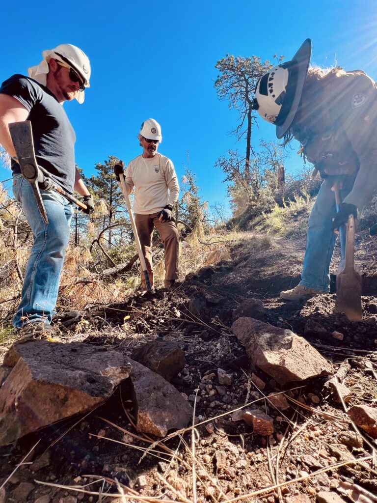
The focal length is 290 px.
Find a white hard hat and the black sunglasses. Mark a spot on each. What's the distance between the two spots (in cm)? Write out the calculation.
White hard hat: pixel (282, 90), depth ≈ 131.4 cm
Black sunglasses: pixel (72, 75), depth ≈ 120.0 cm
Offset across the image ≈ 89.3 cm
Depth offset = 131.4 - 120.0 = 11.4 cm
Straight-line distance = √(offset across the image² + depth offset²) = √(89.3² + 11.4²) = 90.0 cm
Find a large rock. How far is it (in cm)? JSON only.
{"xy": [280, 351], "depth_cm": 80.8}
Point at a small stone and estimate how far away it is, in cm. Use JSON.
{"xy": [258, 421], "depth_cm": 68.3}
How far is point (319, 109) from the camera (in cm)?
126.0
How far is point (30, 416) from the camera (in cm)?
63.4
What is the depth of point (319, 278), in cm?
138.2
